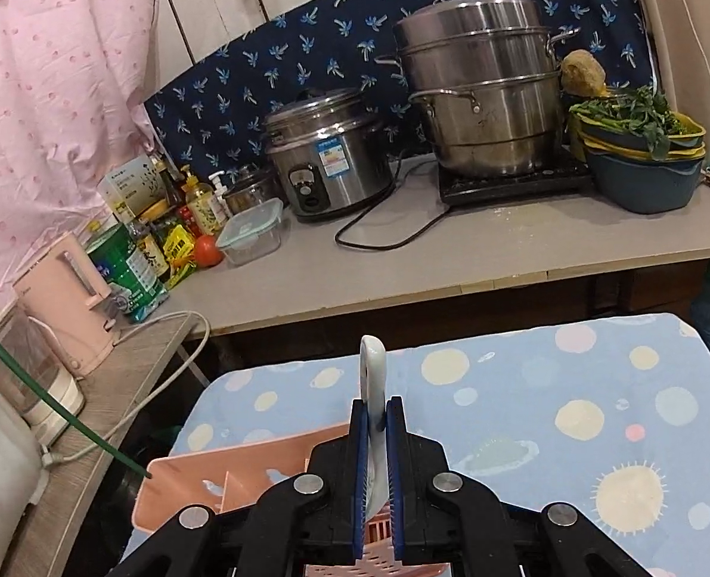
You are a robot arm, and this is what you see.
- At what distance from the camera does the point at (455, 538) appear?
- approx. 5.8cm
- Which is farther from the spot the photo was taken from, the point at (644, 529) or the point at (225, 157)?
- the point at (225, 157)
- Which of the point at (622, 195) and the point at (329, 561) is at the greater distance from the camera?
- the point at (622, 195)
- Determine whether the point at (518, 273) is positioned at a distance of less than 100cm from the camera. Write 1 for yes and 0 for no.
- 1
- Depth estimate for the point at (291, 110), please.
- approx. 68.4cm
